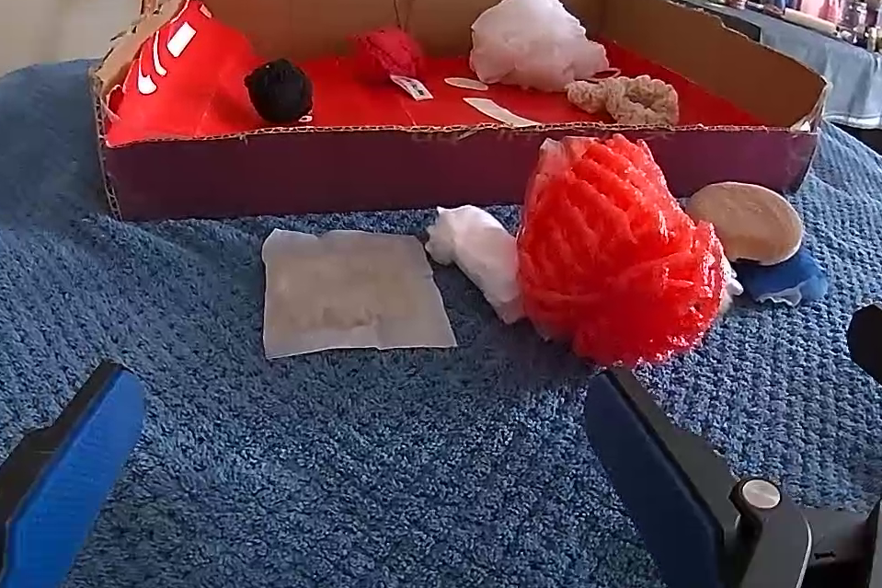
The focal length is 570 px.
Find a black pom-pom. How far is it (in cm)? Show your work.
Pixel: (280, 92)
Endpoints: (254, 105), (308, 78)
Size in pixels = √((308 - 254)² + (105 - 78)²) = 60 px
Real size ≈ 3.3 cm
Depth = focal length × real size / size in pixels = 570 × 3.3 / 60 = 31.4 cm
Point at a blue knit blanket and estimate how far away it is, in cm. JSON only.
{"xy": [357, 582], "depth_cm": 9.8}
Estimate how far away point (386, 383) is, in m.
0.153
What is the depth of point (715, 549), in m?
0.056
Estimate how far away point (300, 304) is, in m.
0.177
